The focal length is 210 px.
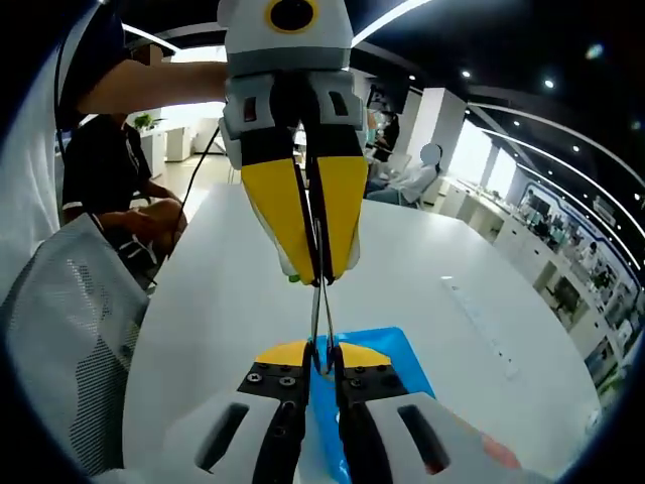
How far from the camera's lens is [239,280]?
1.036 feet

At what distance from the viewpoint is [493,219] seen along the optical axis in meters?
2.307

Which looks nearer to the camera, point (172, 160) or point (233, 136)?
point (233, 136)

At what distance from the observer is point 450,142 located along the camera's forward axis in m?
3.321

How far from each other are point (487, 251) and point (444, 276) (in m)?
0.472

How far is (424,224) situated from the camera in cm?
75.1

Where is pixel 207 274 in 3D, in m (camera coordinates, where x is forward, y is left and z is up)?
(0.305, 0.190, -0.045)

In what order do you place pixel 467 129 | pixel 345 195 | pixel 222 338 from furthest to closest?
pixel 467 129, pixel 222 338, pixel 345 195

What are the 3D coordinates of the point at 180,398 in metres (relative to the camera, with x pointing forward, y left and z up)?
(0.142, 0.152, -0.160)

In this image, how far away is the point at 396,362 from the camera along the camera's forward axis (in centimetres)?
22.6

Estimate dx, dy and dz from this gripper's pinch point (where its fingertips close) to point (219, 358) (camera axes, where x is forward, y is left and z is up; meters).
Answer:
(0.076, 0.127, -0.068)

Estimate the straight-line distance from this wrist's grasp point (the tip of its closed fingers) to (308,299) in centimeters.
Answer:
19.8

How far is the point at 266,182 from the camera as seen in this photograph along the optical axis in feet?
0.253

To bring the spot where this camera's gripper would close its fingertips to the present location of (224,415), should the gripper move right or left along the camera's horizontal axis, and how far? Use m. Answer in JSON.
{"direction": "left", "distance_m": 0.034}

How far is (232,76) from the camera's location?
9.3 centimetres

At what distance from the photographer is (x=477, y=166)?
3811 millimetres

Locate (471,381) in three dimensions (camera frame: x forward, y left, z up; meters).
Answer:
(0.225, -0.230, -0.212)

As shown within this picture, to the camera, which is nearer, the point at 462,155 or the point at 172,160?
the point at 172,160

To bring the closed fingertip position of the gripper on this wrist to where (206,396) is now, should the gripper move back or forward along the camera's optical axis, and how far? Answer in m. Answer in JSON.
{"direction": "forward", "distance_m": 0.031}

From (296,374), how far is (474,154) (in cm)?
539.3

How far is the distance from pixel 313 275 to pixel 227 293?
260mm

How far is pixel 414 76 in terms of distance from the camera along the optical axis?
2.876 metres

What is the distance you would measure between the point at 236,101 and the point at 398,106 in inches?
71.96

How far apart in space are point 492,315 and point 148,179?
1.357 metres

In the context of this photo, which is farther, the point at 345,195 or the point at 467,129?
the point at 467,129

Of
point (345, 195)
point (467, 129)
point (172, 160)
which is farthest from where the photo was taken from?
point (467, 129)

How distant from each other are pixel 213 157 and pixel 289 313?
426.6cm
